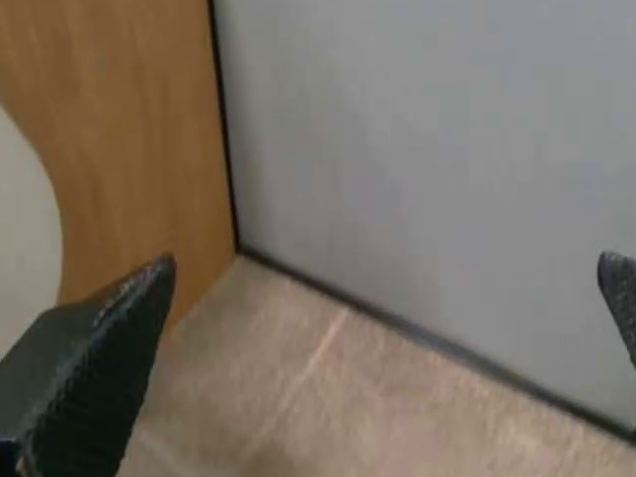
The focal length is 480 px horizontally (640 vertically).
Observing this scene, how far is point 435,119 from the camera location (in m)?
0.461

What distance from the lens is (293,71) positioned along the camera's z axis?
548mm

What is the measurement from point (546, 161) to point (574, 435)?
0.225 metres

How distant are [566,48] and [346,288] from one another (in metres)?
0.366

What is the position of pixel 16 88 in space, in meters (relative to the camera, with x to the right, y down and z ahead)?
(-0.260, -0.097, 0.431)

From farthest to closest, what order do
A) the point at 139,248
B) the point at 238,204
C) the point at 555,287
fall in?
the point at 238,204
the point at 139,248
the point at 555,287

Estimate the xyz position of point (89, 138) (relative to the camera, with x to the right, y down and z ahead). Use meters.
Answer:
(-0.230, -0.075, 0.499)

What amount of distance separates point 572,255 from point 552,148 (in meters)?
0.084

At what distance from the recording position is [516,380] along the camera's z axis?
1.742 ft

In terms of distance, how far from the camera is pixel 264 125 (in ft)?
2.033

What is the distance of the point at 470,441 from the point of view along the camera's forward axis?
50.0 cm

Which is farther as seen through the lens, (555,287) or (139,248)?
(139,248)

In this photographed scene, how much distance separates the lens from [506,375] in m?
0.537

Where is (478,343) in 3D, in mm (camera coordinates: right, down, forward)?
(186, 91, 544)

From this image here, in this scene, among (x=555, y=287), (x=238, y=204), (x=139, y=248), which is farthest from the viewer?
(x=238, y=204)

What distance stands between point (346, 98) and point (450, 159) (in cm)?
12.4

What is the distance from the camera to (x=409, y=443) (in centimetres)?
50.2

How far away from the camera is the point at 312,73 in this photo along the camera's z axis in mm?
532

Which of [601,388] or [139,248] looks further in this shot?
[139,248]

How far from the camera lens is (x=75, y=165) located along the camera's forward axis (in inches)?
19.37

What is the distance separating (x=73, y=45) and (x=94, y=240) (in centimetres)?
15.1

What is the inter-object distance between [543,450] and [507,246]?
164 millimetres

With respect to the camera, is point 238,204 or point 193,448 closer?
point 193,448
